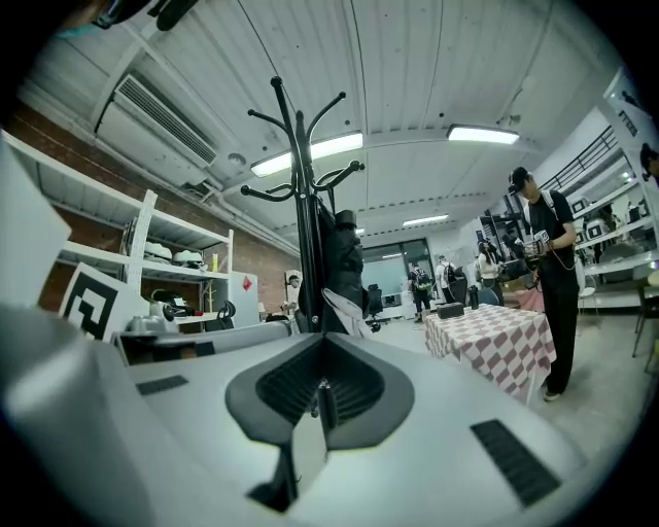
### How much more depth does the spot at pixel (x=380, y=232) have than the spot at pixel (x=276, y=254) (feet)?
approx. 2.0 feet

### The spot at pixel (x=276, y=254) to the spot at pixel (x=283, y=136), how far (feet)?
approx. 9.8 feet

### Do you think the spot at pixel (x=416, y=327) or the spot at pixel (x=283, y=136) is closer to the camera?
the spot at pixel (x=283, y=136)

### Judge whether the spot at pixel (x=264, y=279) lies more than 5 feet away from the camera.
yes

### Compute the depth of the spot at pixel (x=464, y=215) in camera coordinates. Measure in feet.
approx. 12.0 feet

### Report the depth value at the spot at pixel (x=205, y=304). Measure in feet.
approx. 5.5 feet

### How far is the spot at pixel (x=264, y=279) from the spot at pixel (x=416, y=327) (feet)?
approx. 11.7 feet

